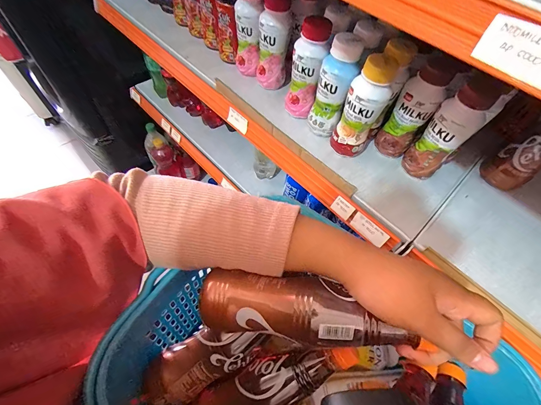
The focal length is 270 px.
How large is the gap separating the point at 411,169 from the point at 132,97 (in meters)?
0.884

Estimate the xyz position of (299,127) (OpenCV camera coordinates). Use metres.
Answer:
(0.050, -0.131, 0.462)

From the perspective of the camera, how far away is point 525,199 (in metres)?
0.416

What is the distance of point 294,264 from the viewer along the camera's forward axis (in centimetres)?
22.9

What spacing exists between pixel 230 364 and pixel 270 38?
456 millimetres

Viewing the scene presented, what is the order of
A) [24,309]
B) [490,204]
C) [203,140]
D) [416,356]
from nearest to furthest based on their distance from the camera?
[24,309] → [416,356] → [490,204] → [203,140]

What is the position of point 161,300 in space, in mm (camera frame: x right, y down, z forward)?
(-113, 101, 275)

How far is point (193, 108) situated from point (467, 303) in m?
0.773

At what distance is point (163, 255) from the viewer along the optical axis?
0.247 m

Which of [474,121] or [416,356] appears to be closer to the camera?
[416,356]

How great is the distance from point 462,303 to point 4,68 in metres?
1.757

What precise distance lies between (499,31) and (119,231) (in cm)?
30.9

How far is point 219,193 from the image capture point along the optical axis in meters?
0.248

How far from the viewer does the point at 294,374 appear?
26.0cm

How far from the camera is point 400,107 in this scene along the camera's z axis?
1.217 ft

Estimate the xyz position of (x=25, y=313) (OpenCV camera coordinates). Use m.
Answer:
(-0.166, 0.075, 0.179)

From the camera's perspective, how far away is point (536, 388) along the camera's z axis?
26.1cm

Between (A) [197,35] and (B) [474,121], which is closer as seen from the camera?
(B) [474,121]

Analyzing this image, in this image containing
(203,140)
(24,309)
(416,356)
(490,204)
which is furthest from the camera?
(203,140)

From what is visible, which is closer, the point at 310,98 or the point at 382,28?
the point at 382,28

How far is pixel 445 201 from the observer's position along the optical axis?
0.395m

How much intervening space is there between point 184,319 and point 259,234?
21.6cm

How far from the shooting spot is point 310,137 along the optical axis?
0.450 metres
